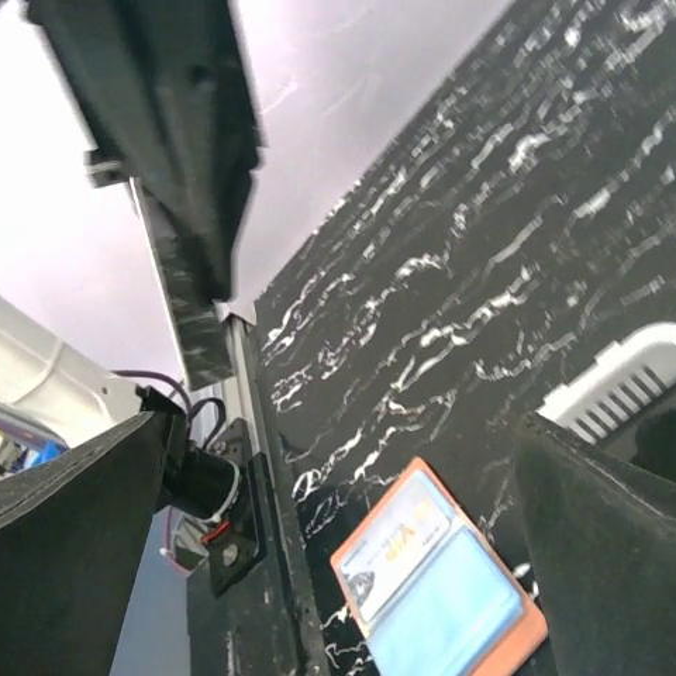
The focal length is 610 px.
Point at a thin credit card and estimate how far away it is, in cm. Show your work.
Location: (406, 531)
Edge pixels: (349, 595), (438, 493)
Size in the image = √((438 − 349)² + (595 − 493)²) = 135 px
True size ≈ 9.3 cm
Distance from the camera = focal length × true size / size in the image = 610 × 9.3 / 135 = 42.0 cm
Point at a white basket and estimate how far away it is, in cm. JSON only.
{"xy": [664, 352], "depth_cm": 30.8}
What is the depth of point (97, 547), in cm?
10.8
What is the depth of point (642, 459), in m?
0.305
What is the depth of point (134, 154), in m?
0.220
